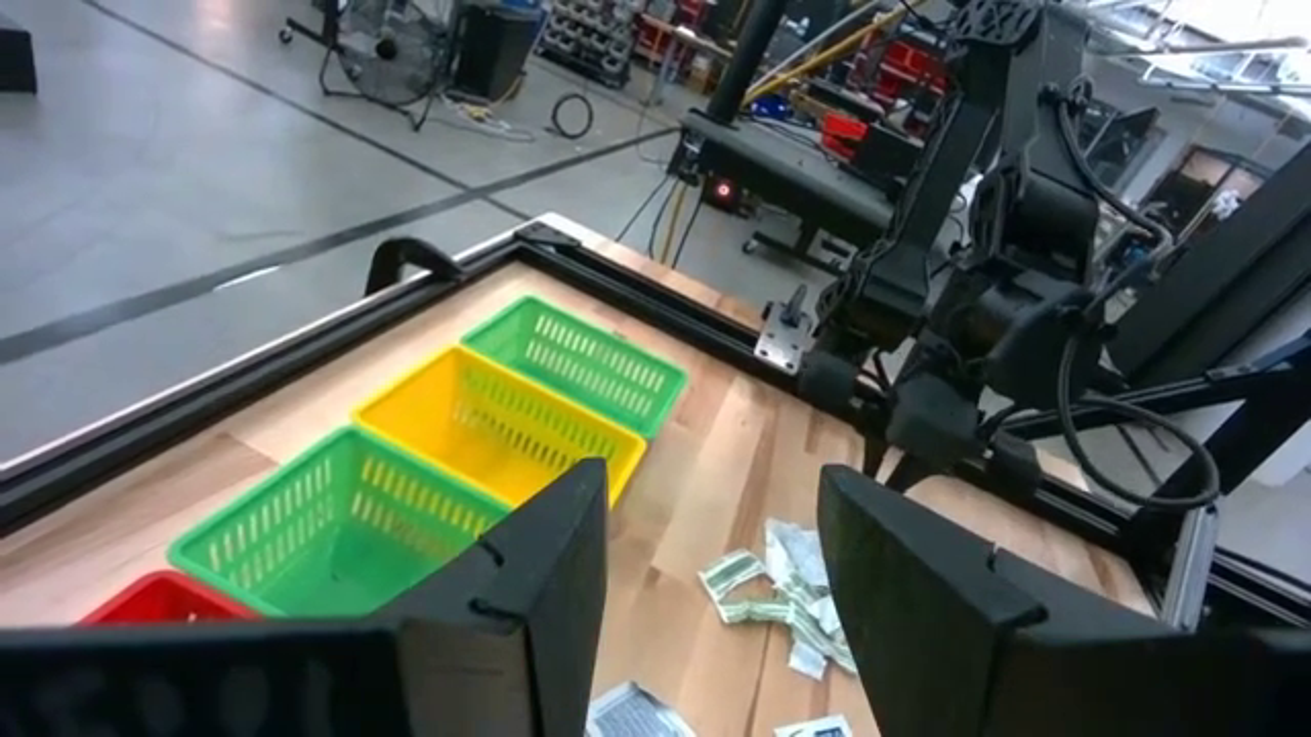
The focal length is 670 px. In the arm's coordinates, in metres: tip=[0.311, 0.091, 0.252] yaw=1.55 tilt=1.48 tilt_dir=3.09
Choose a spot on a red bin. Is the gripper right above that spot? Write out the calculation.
Red bin: at (166, 596)
Where the gripper would land: below the image
Offset right in the image ≈ -0.147 m
Offset up in the image ≈ 0.101 m
Image right, in the arm's axes = (cos(yaw), sin(yaw)) = (cos(1.55), sin(1.55)) = (0.021, 1.000)
Image up, in the arm's axes = (-sin(yaw), cos(yaw)) = (-1.000, 0.021)
Move = offset right · image right + offset up · image up = -0.147 · (0.021, 1.000) + 0.101 · (-1.000, 0.021) = (-0.104, -0.145) m
Target = tip + move = (0.311, 0.091) + (-0.104, -0.145) = (0.207, -0.054) m
Length of the move = √((-0.104)² + (-0.145)²) = 0.178 m
Lined up (within 0.02 m)? 0.178 ≥ 0.02, so no
